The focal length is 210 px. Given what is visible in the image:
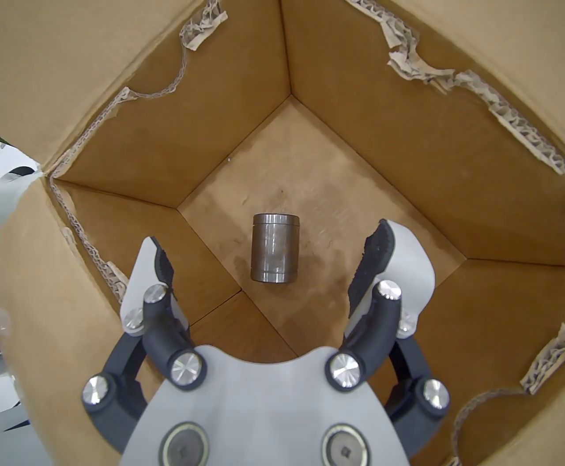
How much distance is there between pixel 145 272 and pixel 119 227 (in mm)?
104

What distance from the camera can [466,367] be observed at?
0.420 feet

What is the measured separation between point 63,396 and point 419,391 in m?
0.193

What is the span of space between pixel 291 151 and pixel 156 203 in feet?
0.569

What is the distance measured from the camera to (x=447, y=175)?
0.157 metres

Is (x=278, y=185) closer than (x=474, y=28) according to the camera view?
No

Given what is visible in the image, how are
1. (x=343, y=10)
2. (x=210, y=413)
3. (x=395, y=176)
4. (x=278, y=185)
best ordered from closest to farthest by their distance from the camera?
(x=210, y=413), (x=343, y=10), (x=395, y=176), (x=278, y=185)

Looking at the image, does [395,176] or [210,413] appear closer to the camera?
[210,413]

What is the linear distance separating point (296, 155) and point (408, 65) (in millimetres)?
157

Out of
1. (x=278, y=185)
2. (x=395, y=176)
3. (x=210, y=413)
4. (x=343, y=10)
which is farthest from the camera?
(x=278, y=185)

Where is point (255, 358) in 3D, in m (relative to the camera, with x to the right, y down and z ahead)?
(-0.016, 0.116, 0.178)

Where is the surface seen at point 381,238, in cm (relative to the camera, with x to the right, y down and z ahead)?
(4.8, 0.6, 9.2)

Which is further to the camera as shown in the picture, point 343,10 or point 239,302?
point 239,302

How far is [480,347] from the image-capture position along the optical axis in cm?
13.0

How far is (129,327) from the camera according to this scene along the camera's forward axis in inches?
3.00

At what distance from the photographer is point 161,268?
9.3cm

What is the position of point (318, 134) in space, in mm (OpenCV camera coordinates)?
(55, -111, 259)

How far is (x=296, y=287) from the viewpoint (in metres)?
0.249

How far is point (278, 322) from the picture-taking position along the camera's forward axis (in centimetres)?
24.9

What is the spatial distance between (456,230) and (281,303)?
20.3 centimetres

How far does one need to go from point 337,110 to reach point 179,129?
0.519ft

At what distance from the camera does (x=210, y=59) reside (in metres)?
0.158

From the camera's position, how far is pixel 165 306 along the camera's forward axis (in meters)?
0.079
